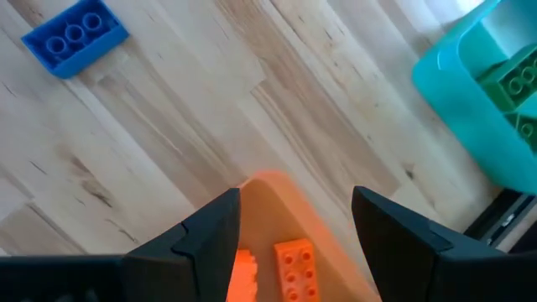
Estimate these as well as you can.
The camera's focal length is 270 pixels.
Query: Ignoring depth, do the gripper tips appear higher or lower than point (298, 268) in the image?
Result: The gripper tips are higher in the image.
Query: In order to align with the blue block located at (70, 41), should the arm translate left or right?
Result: Left, no doubt.
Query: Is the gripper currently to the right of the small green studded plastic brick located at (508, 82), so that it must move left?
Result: no
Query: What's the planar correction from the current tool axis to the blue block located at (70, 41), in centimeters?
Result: Move the gripper 16.8 cm left and 6.2 cm up.
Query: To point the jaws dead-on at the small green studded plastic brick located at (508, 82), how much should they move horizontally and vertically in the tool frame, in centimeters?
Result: Shift 19.6 cm right and 2.9 cm up.
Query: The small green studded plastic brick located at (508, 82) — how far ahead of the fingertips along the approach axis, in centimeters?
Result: 14.9 cm or so.
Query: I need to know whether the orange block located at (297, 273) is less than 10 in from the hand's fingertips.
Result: yes
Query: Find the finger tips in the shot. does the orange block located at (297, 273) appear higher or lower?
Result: In the shot, the orange block located at (297, 273) appears lower than the finger tips.
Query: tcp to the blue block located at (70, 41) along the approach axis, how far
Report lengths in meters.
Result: That'd be 0.128 m.
